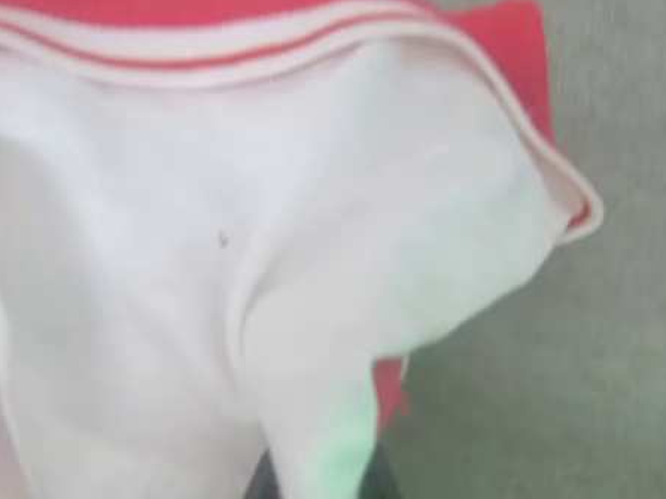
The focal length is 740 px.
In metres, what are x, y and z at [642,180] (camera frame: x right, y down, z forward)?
(0.074, -0.016, 0.181)

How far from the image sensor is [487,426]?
0.163 metres

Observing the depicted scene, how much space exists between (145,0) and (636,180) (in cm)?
11.8

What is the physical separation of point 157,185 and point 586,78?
0.117 metres

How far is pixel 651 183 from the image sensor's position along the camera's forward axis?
18.1 centimetres

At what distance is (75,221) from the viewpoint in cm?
12.3

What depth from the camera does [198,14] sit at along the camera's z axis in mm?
144

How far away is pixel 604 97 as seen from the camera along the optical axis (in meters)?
0.190

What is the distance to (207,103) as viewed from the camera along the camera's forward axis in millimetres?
137

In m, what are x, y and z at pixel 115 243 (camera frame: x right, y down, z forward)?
(-0.036, -0.001, 0.123)

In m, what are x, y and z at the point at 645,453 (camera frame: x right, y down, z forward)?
(0.068, 0.045, 0.160)

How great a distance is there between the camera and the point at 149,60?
0.455ft

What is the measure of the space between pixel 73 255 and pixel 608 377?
0.383 ft

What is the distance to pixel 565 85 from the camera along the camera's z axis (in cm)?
19.2

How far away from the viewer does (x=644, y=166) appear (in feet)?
0.600
